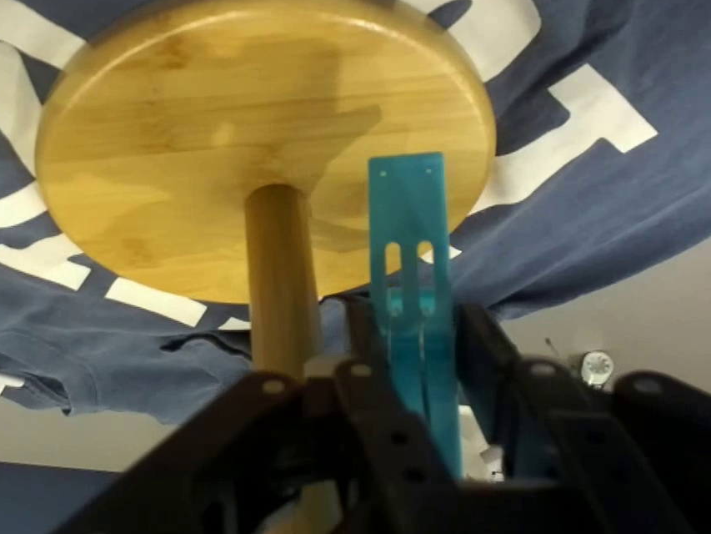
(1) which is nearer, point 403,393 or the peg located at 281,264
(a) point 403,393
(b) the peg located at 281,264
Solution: a
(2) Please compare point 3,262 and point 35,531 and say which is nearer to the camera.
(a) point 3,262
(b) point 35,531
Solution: a
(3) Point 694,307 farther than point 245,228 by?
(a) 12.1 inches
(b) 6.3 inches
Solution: b
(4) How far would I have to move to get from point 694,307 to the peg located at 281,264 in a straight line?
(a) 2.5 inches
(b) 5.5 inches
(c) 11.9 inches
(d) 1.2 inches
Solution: c
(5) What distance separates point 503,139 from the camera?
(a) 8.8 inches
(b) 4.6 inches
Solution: a
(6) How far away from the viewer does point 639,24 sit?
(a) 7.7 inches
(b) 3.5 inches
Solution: a
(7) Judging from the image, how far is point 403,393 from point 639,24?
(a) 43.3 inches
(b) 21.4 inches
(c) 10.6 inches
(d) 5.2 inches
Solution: d
